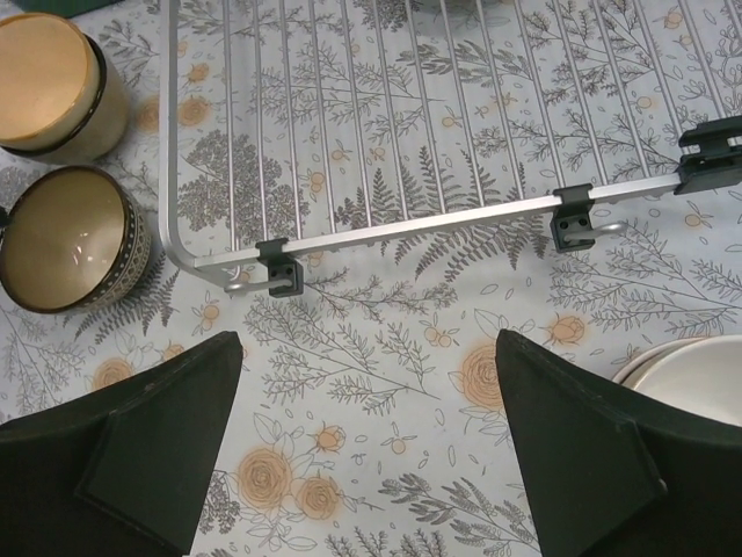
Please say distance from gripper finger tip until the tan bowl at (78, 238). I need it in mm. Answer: Around 335 millimeters.
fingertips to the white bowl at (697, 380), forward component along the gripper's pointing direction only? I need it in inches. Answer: Around 1.6 inches.
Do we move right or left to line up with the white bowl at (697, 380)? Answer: Right.
